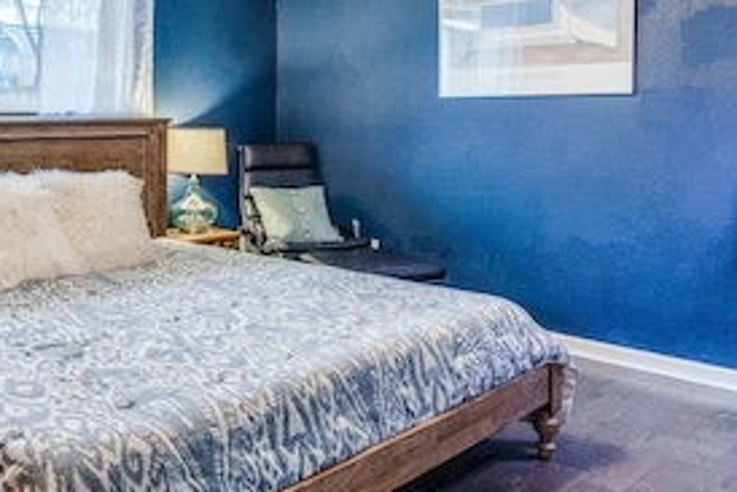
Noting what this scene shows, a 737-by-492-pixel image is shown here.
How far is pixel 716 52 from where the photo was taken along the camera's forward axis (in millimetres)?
3858

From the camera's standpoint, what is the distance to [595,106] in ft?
13.8

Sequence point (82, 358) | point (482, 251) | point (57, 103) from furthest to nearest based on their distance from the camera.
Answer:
1. point (482, 251)
2. point (57, 103)
3. point (82, 358)

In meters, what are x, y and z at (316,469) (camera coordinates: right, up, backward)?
(-0.16, -0.57, -2.07)

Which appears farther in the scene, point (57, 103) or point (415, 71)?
point (415, 71)

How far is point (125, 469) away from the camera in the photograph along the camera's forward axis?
62.2 inches

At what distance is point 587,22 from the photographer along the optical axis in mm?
4138

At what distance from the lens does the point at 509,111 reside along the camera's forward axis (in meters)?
4.45

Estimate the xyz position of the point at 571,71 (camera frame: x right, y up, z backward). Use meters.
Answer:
(1.03, 0.95, -4.23)

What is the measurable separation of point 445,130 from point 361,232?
92 centimetres

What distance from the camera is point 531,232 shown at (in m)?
4.50

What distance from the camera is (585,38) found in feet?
13.7

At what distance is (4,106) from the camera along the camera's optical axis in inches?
144

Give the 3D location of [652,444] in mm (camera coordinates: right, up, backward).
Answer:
(1040, -737, -3363)

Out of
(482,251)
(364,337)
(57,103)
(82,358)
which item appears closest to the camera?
(82,358)

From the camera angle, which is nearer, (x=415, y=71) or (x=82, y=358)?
(x=82, y=358)

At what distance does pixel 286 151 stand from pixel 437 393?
2.81m

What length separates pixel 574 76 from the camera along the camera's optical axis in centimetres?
422

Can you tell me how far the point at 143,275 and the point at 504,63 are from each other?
2.44 meters

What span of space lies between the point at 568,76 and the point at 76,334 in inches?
119

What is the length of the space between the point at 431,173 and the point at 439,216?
27 centimetres

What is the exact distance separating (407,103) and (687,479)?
2574mm
